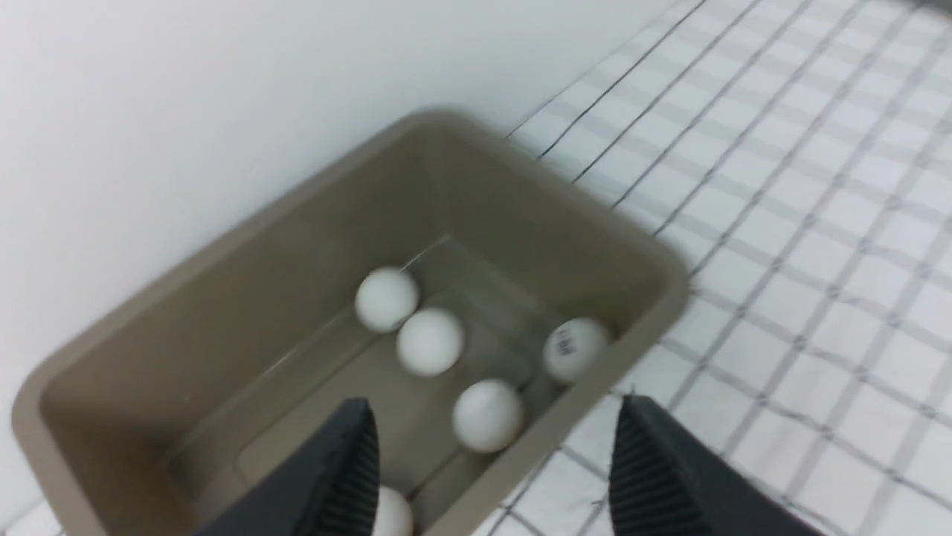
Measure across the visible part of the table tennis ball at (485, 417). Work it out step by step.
Actual size ≈ 4.0 cm
Edges: (455, 433), (520, 400)
Apparent size = √((520 − 455)² + (433 − 400)²) = 73 px
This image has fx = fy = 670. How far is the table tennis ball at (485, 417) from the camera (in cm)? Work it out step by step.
Depth = focal length × actual size / apparent size = 670 × 4.0 / 73 = 36.7 cm
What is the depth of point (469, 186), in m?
0.448
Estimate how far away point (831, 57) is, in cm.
54.0
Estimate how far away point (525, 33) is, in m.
0.466
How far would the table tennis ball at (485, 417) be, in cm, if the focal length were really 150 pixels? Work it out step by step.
Depth = focal length × actual size / apparent size = 150 × 4.0 / 73 = 8.2 cm
